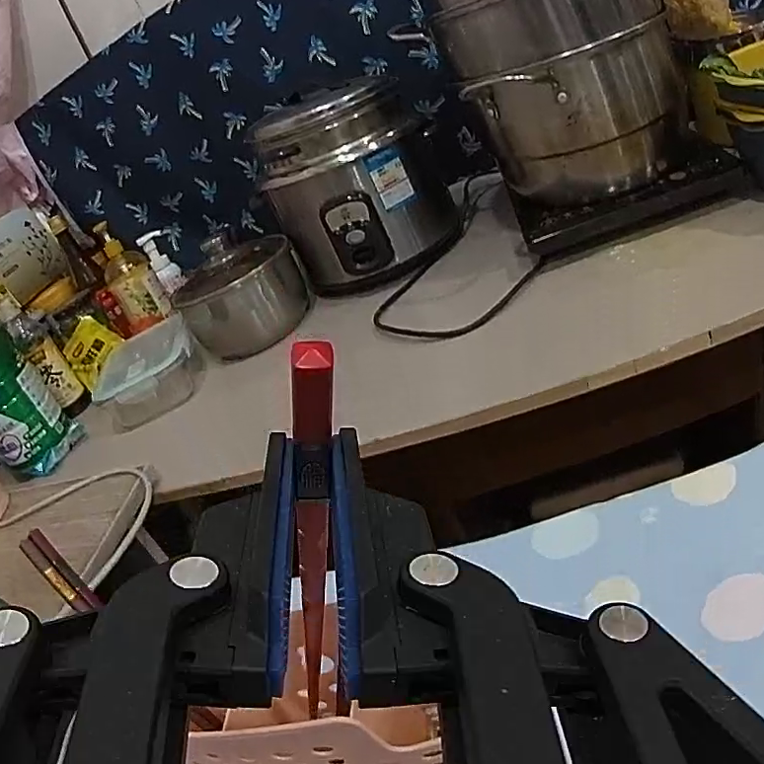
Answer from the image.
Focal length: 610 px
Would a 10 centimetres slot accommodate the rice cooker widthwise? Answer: No
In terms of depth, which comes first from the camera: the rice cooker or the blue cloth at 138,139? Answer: The rice cooker
